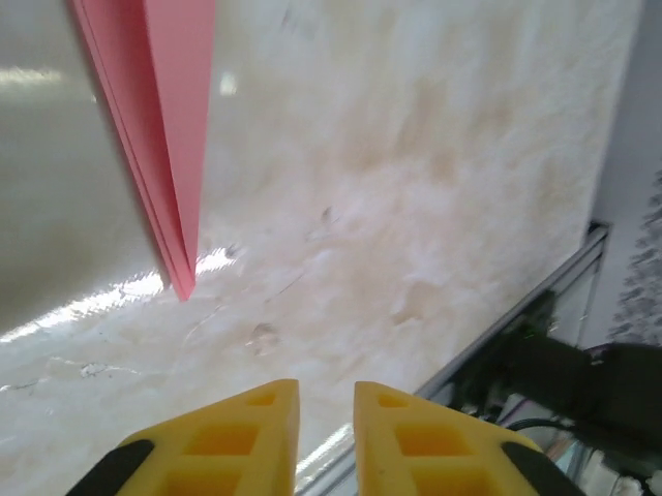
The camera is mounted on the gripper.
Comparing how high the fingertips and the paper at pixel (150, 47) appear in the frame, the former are lower.
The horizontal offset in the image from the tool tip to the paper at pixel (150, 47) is 4.7 cm left.
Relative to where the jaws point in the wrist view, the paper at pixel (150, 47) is 7.4 cm up.
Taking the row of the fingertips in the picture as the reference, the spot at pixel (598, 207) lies above it.
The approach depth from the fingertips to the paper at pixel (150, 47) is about 4.9 cm.
